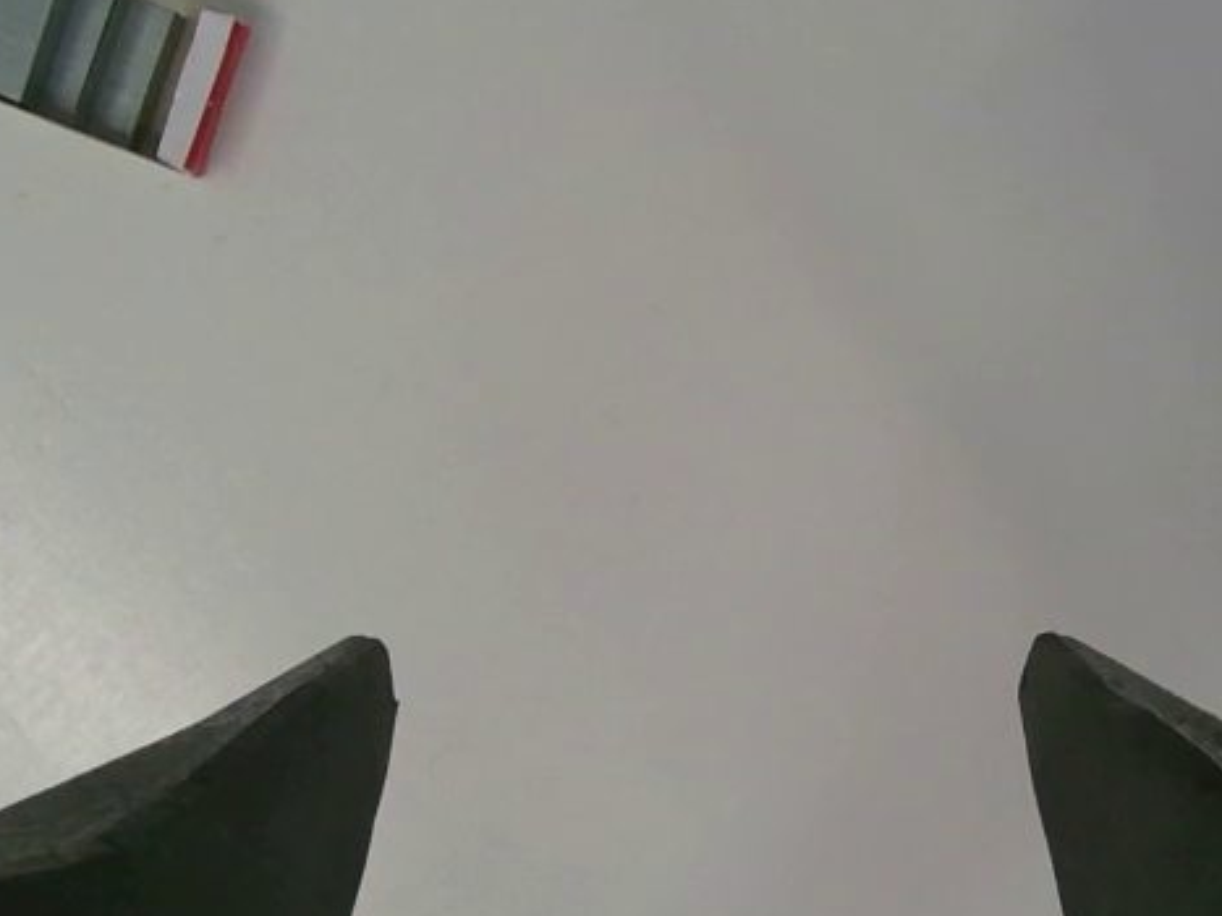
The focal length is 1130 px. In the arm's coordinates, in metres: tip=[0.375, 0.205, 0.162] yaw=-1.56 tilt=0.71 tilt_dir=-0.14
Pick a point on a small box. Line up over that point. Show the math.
Small box: pixel (35, 24)
Where the gripper would land: (632, 484)
Error right in the picture ≈ -0.135 m
Error up in the picture ≈ 0.109 m
Picture right, in the arm's axes = (cos(yaw), sin(yaw)) = (cos(-1.56), sin(-1.56)) = (0.011, -1.000)
Picture up, in the arm's axes = (-sin(yaw), cos(yaw)) = (1.000, 0.011)
Move = error right · picture right + error up · picture up = -0.135 · (0.011, -1.000) + 0.109 · (1.000, 0.011) = (0.108, 0.136) m
Target = tip + move = (0.375, 0.205) + (0.108, 0.136) = (0.483, 0.341) m
Length of the move = √(0.108² + 0.136²) = 0.174 m
Lined up before the move (within 0.02 m)? 0.174 ≥ 0.02, so no
